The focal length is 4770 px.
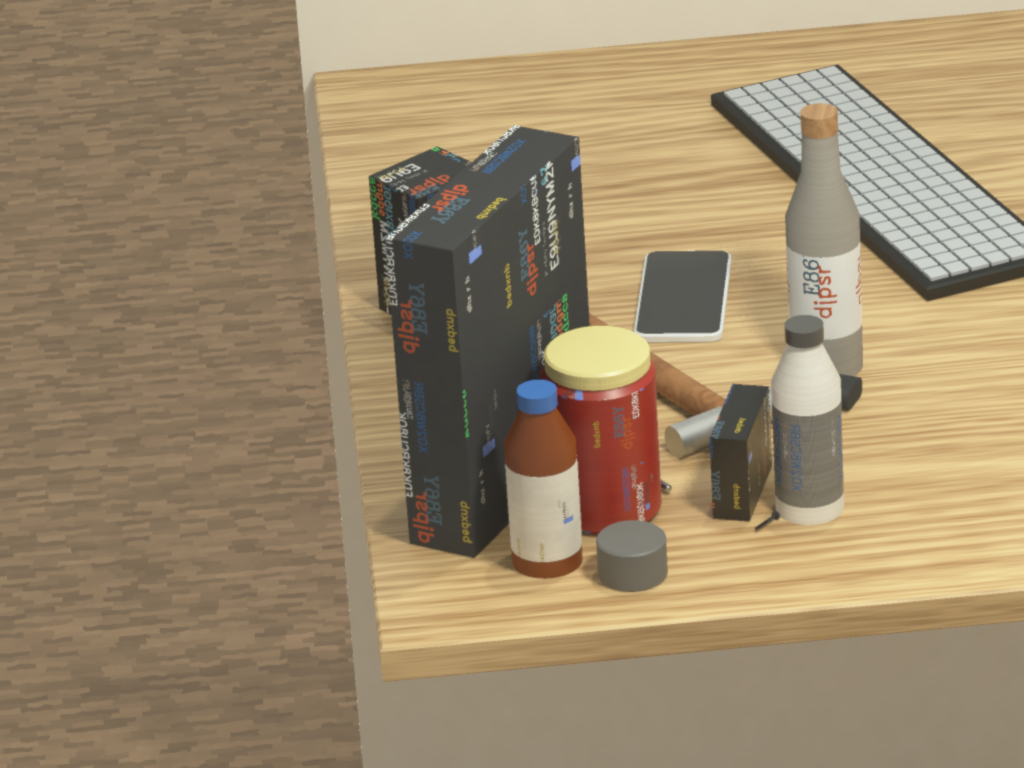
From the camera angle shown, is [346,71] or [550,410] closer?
[550,410]

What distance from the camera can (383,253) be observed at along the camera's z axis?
4.013 metres

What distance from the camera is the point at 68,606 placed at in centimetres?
535.6

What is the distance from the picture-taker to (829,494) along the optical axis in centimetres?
368.8

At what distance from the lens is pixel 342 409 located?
15.248ft

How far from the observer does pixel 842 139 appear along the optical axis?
4245mm

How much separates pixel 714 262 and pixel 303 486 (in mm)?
1563

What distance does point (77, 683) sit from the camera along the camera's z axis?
521.3 centimetres

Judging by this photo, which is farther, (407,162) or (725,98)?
(725,98)

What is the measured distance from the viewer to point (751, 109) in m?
4.309

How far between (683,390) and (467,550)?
0.892 ft

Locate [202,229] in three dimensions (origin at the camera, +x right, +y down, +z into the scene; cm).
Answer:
(-39.9, -19.9, 615.8)

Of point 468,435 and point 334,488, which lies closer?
point 468,435

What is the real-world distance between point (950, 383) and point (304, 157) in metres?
2.545

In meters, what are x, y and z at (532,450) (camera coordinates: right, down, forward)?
(0.015, 0.050, 3.598)

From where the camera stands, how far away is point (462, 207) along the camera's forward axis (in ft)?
11.849

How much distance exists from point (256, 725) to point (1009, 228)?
135.0 centimetres
